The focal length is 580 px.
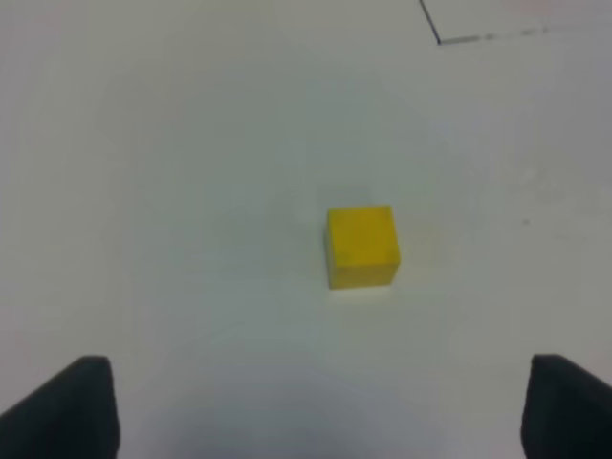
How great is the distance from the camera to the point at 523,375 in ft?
1.115

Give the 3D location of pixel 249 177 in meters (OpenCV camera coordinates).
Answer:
(-0.039, -0.034, 0.402)

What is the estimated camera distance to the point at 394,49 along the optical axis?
459 mm

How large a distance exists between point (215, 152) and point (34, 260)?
137mm

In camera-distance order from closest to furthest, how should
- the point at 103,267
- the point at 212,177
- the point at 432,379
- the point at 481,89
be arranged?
the point at 432,379 → the point at 103,267 → the point at 212,177 → the point at 481,89

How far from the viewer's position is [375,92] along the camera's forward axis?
1.438ft

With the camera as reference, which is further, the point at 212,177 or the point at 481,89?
the point at 481,89

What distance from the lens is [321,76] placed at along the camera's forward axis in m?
0.446

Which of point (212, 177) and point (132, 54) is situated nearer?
point (212, 177)

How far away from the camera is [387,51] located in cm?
45.8

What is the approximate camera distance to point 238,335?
34.9 centimetres

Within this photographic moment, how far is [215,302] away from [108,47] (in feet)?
0.768

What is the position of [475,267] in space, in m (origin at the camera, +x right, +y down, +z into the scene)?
(0.109, 0.026, 0.371)

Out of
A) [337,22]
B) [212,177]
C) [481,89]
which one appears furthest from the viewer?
[337,22]

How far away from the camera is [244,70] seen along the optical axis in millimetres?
448

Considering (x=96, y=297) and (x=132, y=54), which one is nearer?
(x=96, y=297)

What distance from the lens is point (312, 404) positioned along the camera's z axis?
13.03 inches

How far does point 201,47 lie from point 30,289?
0.223m

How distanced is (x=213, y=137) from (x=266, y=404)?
192 mm

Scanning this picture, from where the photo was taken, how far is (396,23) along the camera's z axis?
0.473 metres

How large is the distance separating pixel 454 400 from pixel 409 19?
30.2cm

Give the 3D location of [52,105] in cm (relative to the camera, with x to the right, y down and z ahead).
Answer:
(-18.5, -8.9, 43.1)

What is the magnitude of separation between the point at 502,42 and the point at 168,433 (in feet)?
1.228
